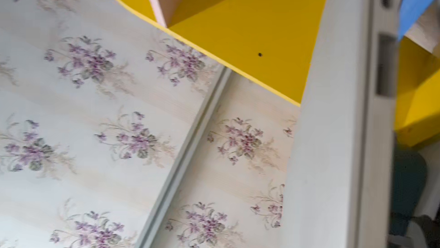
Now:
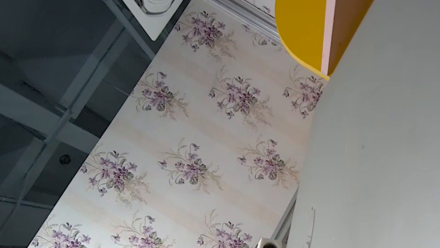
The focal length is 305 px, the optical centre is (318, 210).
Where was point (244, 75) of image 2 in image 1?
[91, 34]
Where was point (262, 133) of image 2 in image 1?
[124, 105]
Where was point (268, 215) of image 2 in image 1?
[140, 200]
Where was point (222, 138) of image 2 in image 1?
[70, 112]
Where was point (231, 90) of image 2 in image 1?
[75, 52]
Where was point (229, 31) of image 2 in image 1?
out of view
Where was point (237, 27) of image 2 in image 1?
out of view
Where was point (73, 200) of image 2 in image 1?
out of view
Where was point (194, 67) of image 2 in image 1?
[18, 22]
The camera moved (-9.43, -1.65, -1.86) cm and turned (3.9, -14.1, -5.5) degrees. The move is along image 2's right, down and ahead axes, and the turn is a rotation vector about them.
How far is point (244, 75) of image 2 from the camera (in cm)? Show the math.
In image 1: (91, 34)
Lens distortion: small, but non-square pixels can throw off triangulation
Depth by eye ≈ 88.0 cm
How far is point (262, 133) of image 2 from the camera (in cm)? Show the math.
In image 1: (124, 105)
Lens distortion: small, but non-square pixels can throw off triangulation
Depth by eye ≈ 86.5 cm
